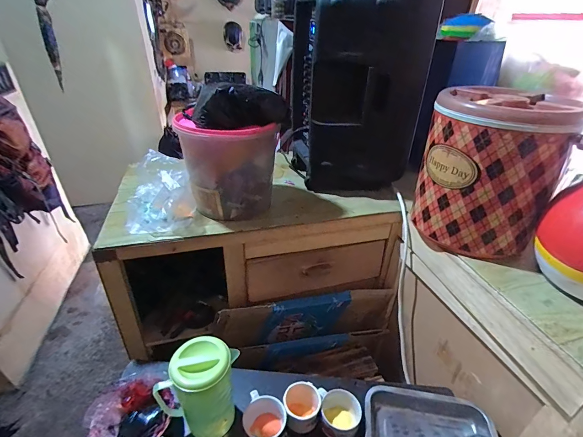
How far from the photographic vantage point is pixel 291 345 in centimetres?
93.2

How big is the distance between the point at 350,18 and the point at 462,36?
0.530 metres

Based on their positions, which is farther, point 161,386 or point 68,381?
point 68,381

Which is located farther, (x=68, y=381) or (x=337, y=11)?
(x=68, y=381)

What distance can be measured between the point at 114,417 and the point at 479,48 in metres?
1.395

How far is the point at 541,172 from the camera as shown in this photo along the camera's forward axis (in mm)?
606

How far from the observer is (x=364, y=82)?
820mm

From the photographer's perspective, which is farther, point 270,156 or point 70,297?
point 70,297

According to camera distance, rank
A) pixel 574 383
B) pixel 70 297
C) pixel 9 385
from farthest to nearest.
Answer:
pixel 70 297, pixel 9 385, pixel 574 383

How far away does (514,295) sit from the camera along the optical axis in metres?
0.625

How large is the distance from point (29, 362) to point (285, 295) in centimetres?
173.3

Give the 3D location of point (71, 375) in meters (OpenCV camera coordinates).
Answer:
(-1.181, 0.844, 1.728)

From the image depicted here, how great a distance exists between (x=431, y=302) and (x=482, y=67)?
77.6 centimetres

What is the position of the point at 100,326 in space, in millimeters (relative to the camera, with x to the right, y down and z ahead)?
(-1100, 624, 1860)

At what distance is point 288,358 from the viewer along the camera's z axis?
93.6 centimetres

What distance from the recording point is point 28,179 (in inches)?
66.12

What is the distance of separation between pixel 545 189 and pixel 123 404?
960mm

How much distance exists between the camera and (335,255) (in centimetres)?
91.8

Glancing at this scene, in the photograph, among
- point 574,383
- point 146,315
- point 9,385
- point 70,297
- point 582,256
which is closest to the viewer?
point 574,383

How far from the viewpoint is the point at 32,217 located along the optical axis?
1.658 m

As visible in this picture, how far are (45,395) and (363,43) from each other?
2145 mm

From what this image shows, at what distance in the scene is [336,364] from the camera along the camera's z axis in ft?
3.156

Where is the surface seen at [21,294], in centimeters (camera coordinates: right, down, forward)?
(-146.3, 41.3, 174.6)
